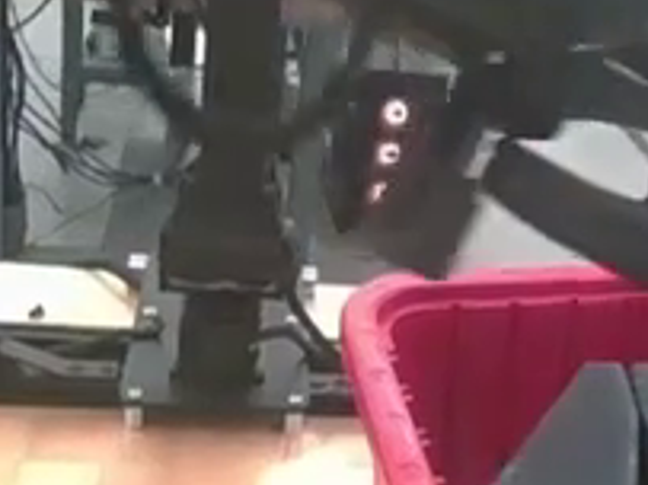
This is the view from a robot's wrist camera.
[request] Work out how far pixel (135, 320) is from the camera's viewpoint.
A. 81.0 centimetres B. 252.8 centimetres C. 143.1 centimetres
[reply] A.
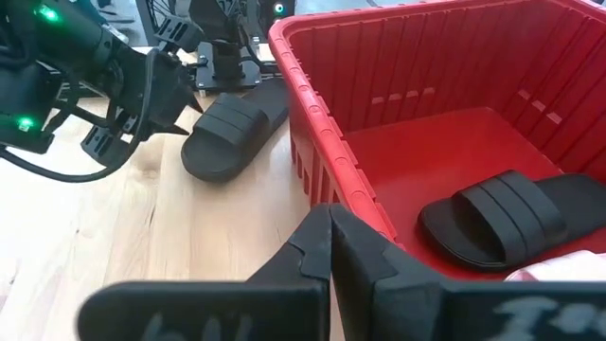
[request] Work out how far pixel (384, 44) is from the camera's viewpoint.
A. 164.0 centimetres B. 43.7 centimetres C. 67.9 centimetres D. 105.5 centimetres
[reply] B.
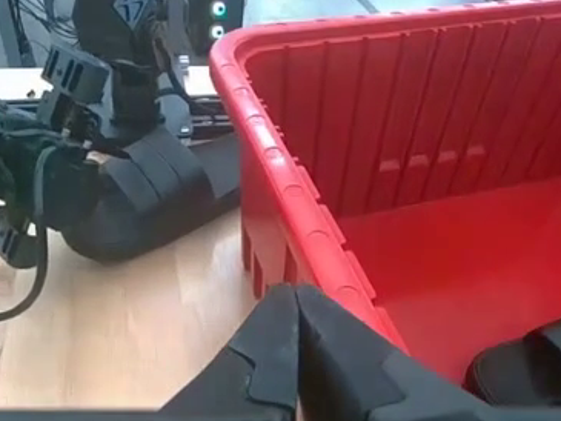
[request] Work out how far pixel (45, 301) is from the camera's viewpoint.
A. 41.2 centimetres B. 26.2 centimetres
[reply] A.
